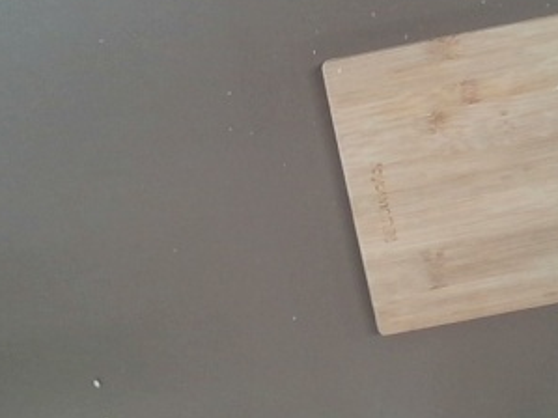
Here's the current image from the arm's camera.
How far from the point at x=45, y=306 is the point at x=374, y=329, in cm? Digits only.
28.7
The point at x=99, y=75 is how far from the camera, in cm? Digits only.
59.7
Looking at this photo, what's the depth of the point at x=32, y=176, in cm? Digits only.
62.8
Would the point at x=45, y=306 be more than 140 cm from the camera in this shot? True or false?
False
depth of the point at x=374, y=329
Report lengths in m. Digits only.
0.635
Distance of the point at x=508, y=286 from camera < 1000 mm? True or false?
True
